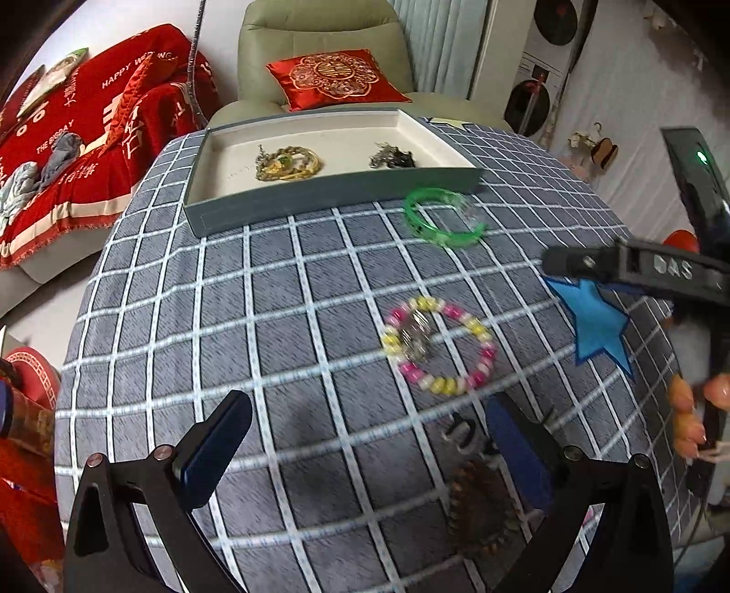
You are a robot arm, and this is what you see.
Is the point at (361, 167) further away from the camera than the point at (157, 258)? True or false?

True

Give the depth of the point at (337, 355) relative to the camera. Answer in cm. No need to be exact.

The point at (337, 355) sits about 16 centimeters away.

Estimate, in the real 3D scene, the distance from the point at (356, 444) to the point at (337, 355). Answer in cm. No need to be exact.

I get 5 centimeters.

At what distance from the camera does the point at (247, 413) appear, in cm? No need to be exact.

The depth is 10 centimeters.

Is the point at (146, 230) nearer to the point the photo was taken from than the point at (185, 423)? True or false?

False

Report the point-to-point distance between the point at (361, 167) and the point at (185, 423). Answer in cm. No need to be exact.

About 28 centimeters apart.

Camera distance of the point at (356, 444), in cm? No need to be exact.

Maybe 13 centimeters.

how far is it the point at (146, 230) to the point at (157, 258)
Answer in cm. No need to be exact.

About 5 centimeters.

